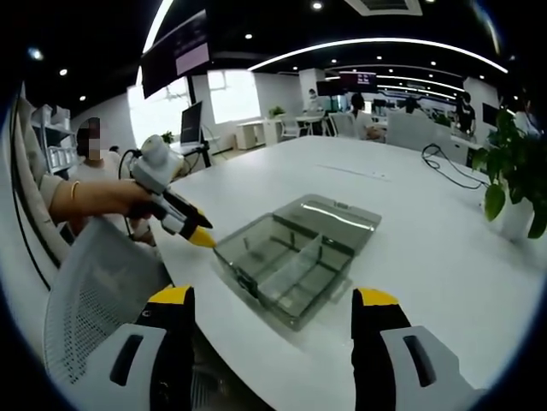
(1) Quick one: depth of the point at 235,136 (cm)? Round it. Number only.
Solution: 481
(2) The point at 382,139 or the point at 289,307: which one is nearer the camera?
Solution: point at 289,307
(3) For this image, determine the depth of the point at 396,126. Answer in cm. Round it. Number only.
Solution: 90
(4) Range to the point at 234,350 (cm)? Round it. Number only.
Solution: 15
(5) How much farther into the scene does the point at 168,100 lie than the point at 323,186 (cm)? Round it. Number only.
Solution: 297
